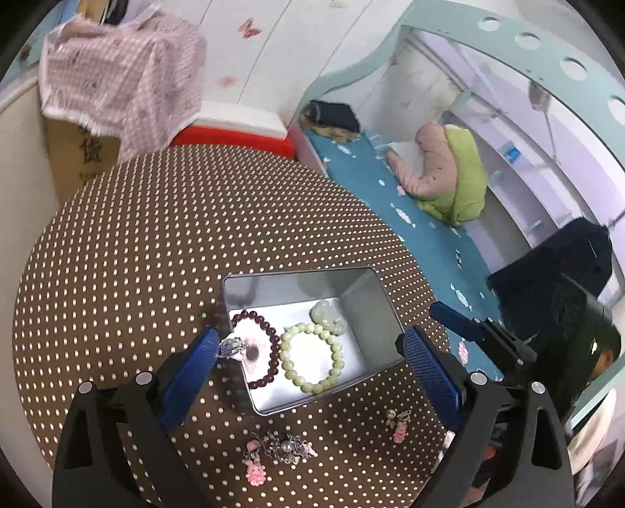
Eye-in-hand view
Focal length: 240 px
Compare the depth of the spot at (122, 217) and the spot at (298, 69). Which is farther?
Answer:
spot at (298, 69)
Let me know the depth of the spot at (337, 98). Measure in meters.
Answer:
1.349
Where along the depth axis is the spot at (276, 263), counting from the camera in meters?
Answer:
0.269
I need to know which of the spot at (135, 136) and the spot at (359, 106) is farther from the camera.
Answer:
spot at (359, 106)
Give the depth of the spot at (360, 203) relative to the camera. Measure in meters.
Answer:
0.433
